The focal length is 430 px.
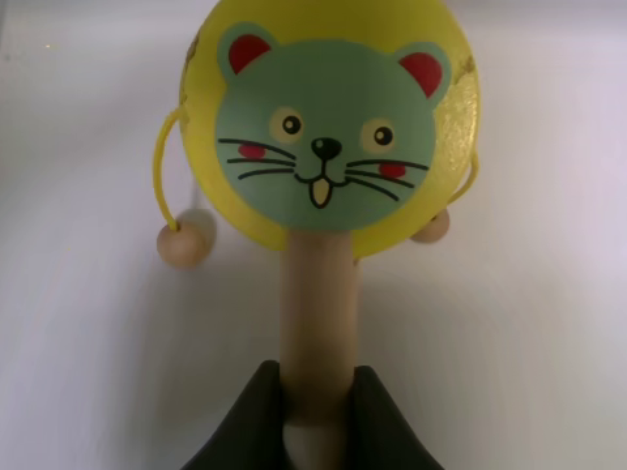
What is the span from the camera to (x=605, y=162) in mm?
132

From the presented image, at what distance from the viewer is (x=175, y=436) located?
0.342ft

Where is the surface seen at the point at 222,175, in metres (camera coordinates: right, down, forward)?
(-0.018, -0.012, 0.085)

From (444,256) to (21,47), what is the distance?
0.136 metres

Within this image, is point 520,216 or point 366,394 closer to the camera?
point 366,394

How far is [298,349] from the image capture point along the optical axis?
86mm

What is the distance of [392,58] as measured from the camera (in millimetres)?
80

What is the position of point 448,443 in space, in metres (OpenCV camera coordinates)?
(0.035, 0.054, 0.109)

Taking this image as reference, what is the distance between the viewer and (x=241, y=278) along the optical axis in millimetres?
114

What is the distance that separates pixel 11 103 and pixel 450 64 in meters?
0.118

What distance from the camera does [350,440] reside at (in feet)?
0.293

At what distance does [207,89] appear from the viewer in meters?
0.083

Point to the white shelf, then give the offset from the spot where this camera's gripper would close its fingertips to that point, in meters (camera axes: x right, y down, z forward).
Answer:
[583,261], offset (0.078, -0.024, 0.025)

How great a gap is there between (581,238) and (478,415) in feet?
0.199

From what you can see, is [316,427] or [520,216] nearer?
[316,427]

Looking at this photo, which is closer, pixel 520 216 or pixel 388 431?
pixel 388 431

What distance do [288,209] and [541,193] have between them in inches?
3.36

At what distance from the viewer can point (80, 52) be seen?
126 millimetres
